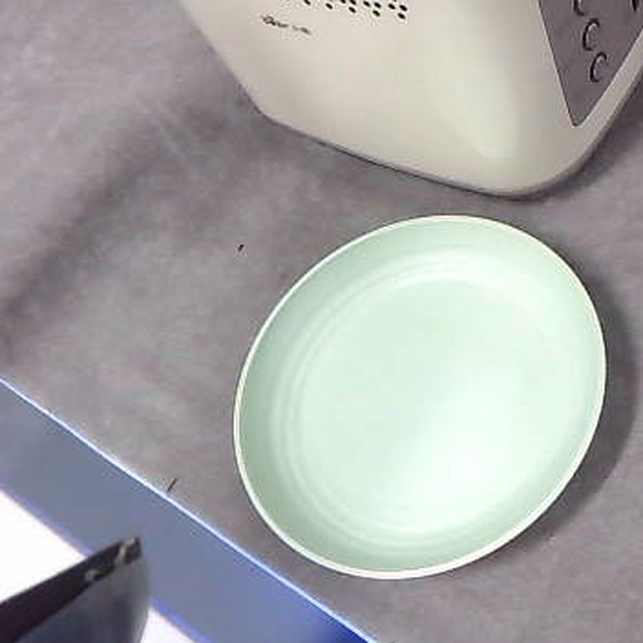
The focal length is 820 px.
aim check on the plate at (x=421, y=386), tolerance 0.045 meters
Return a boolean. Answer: False
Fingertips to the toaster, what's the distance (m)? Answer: 0.288 meters.
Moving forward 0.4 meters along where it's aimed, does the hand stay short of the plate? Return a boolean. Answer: False
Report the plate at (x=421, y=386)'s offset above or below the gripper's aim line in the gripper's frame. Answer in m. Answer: Down: 0.077 meters.
